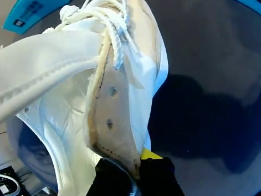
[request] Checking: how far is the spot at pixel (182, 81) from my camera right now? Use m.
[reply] about 0.16 m
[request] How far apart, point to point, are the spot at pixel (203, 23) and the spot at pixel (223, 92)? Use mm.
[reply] about 124 mm
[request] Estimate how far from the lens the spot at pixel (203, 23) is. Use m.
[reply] about 0.14 m
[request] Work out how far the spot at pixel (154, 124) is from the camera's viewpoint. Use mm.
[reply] about 170 mm
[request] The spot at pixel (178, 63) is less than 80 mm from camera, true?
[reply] no
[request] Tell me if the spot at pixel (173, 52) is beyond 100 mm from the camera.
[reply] yes
